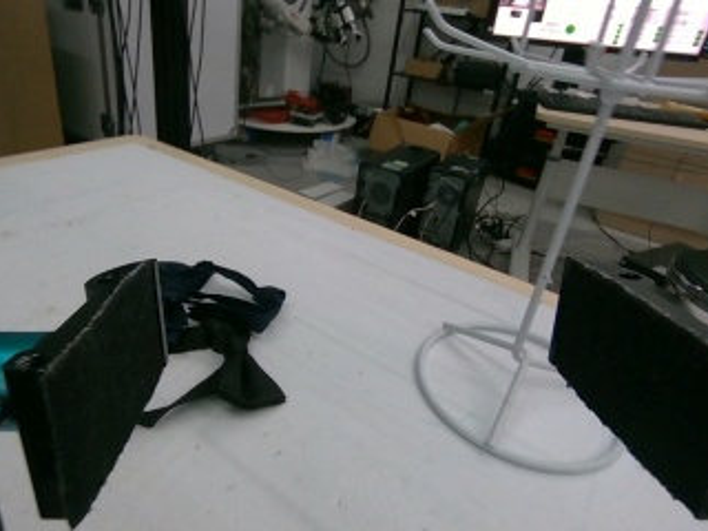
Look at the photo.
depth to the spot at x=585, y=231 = 239.3 cm
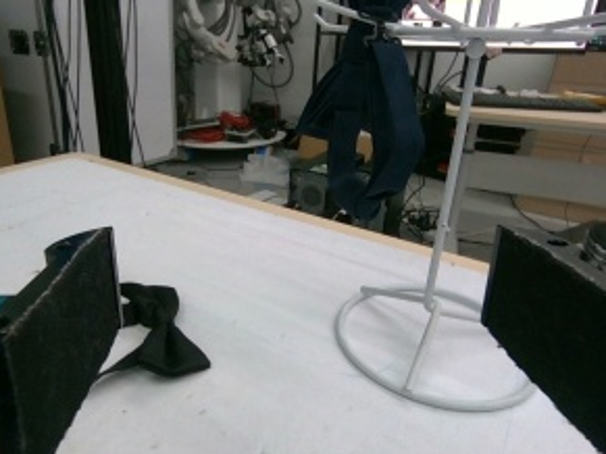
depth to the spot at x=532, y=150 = 236.7 cm
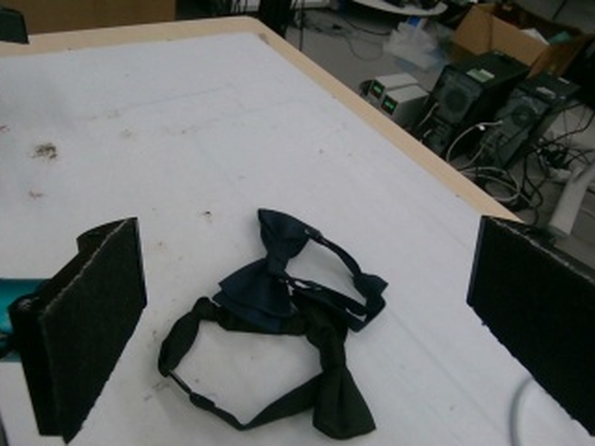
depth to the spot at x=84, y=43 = 49.5 cm
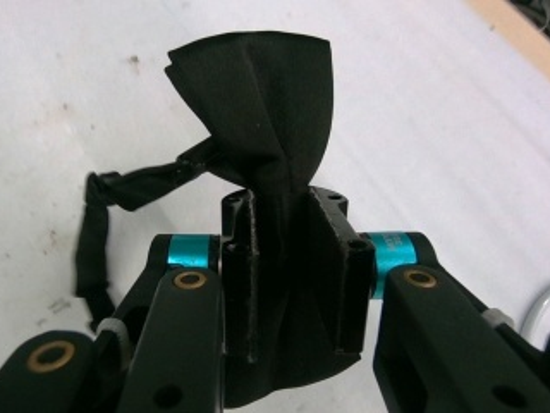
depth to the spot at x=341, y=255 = 7.9 cm
